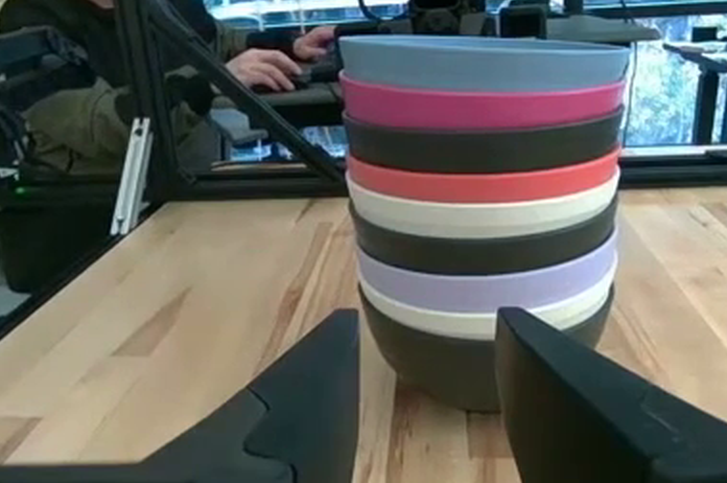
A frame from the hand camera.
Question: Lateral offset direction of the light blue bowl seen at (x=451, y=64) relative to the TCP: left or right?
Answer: Right.

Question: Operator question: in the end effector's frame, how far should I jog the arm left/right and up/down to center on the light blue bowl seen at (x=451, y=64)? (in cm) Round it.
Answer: Right 2 cm and up 3 cm.

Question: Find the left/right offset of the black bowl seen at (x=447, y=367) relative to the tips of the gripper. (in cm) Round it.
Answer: Right 3 cm.

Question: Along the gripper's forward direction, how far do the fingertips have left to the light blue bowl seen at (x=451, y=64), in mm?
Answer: About 180 mm.

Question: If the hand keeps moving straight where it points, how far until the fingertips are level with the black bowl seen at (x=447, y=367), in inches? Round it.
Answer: About 7 in.

